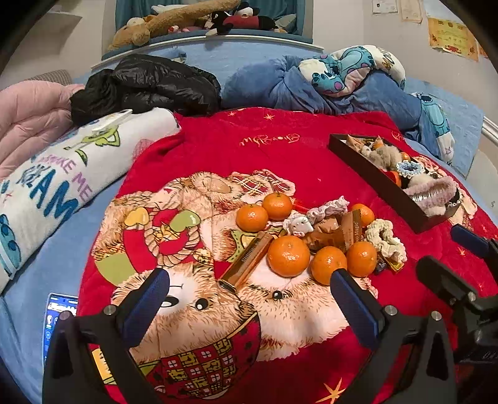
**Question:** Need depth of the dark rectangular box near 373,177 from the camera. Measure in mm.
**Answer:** 304 mm

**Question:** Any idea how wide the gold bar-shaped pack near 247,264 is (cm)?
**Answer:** 2.0 cm

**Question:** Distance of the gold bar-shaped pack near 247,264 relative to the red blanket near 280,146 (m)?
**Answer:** 0.329 m

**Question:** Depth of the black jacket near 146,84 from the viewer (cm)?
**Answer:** 49.2 cm

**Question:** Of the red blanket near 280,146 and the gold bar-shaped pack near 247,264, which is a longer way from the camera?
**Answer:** the red blanket

